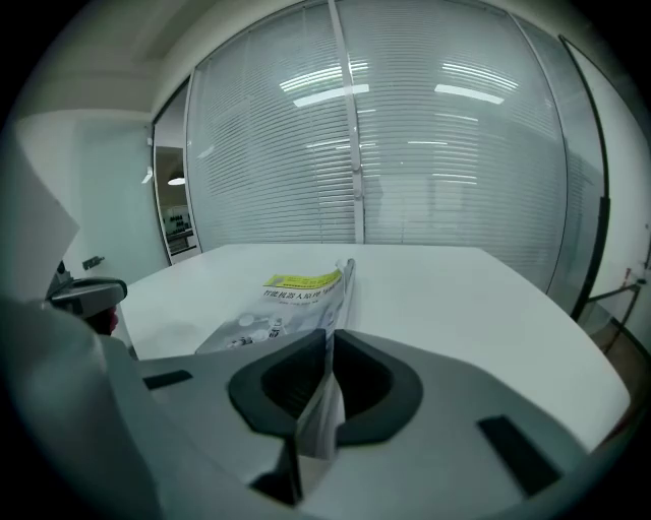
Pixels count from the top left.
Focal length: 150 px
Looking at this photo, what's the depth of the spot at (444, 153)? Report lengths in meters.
about 0.404 meters
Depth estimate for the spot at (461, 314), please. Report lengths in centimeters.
about 18.1 centimeters
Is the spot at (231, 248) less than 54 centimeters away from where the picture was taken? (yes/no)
no
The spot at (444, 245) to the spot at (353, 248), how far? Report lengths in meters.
about 0.354 meters
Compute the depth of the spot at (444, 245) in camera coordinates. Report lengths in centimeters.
about 50.8 centimeters
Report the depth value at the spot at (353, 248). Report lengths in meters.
about 0.546 meters
